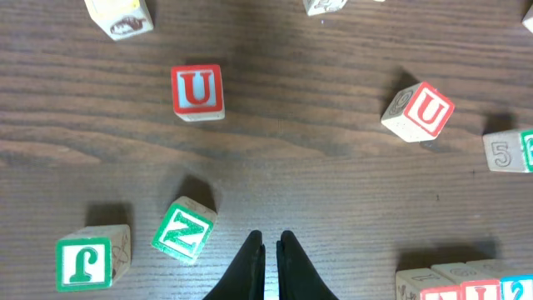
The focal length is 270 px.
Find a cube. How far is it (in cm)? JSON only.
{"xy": [187, 224], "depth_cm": 16.3}
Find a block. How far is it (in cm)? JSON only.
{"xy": [93, 250], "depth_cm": 15.6}
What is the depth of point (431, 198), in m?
0.216
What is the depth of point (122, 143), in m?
0.189
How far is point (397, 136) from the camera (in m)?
0.214
